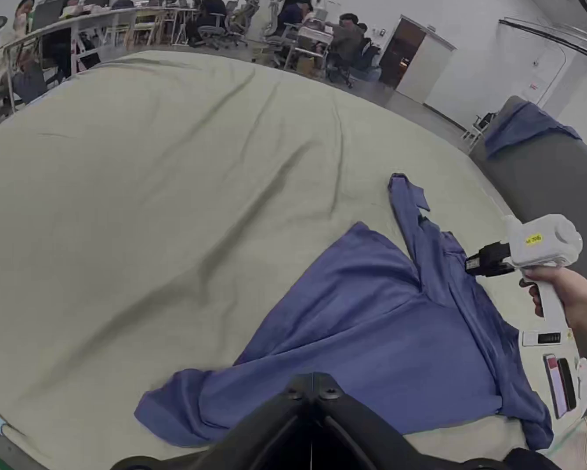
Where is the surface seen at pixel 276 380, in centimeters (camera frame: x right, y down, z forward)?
(-1.8, 13.7, 20.9)

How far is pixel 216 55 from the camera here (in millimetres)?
3328

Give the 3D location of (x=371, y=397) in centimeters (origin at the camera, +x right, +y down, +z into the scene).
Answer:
(8.2, 17.1, 21.8)

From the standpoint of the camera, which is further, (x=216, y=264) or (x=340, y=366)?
(x=216, y=264)

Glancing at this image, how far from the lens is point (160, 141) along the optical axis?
415 millimetres

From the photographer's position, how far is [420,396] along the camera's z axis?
0.228 metres

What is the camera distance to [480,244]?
1.743 feet

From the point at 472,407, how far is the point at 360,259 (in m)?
0.274

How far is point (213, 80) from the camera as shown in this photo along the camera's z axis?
0.713 meters

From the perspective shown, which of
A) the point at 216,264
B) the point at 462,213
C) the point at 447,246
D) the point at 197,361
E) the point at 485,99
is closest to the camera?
the point at 197,361

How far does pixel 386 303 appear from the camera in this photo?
0.307m

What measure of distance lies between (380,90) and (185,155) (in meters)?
5.966

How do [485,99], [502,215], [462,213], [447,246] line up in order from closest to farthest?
[447,246] < [462,213] < [502,215] < [485,99]

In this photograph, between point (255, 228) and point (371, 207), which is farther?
point (371, 207)

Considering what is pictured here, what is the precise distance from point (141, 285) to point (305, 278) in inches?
7.57

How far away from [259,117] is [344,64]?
3.991 m

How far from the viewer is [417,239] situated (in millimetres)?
412

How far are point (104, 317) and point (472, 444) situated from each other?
478 mm

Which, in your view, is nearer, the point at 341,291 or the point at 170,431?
the point at 170,431

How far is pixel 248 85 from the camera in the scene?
2.481ft

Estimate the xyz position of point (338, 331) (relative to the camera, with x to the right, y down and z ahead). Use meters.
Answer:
(0.050, 0.107, 0.263)

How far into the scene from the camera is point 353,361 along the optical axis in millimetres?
241

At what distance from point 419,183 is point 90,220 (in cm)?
71.1
